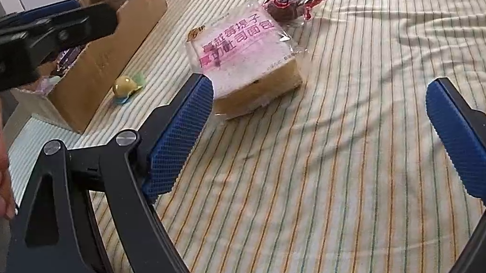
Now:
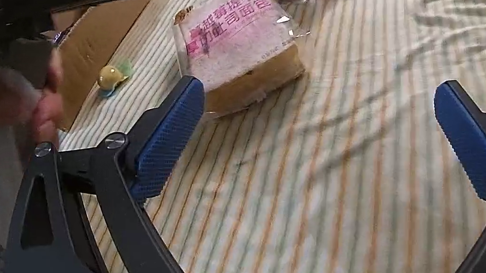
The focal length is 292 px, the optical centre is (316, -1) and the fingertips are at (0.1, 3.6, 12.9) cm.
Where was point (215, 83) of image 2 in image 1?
[225, 91]
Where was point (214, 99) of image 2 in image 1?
[224, 105]
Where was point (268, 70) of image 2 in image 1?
[272, 80]
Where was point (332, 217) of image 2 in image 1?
[324, 200]
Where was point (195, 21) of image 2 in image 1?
[207, 39]
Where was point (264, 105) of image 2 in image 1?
[267, 110]
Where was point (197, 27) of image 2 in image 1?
[209, 43]
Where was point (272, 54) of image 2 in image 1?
[275, 67]
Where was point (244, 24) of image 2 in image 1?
[251, 42]
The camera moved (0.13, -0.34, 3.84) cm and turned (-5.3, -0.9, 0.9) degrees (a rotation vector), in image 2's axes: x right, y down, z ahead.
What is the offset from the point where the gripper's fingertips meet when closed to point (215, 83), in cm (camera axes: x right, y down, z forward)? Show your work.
Same point in image 1: (225, 91)
Lens distortion: small
Corrected for the turn = (225, 91) rotated by (5.3, 0.9, -0.9) degrees = (233, 63)
Shift in y = 63 − 83 = -20 px
Pixels from centre = 63 − (-1) = 64 px
Depth = (focal length × move down − pixels from centre × move ahead) / shift = (292 × (-0.34) − 64 × 3.84) / (-20) = (-99.28 − 245.76) / (-20) = -345.04 / (-20) = 17.3 cm
Right of the camera ≈ -6.4 cm
Down from the camera ≈ 5.3 cm
From the fingertips = (right, down, depth) − fingertips = (-6.4, 5.3, 17.3) − (0.1, 3.6, 12.9) = (-6.5, 1.7, 4.4) cm
Would closing now pinch that exact spot? no
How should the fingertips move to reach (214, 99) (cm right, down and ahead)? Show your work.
Same point in image 1: (224, 105)
Lens distortion: too large to triangulate
Estimated depth ≈ 17.0 cm
Right of the camera ≈ -6.5 cm
Down from the camera ≈ 6.3 cm
From the fingertips = (right, down, depth) − fingertips = (-6.5, 6.3, 17.0) − (0.1, 3.6, 12.9) = (-6.6, 2.7, 4.1) cm
Would closing now pinch that exact spot? no
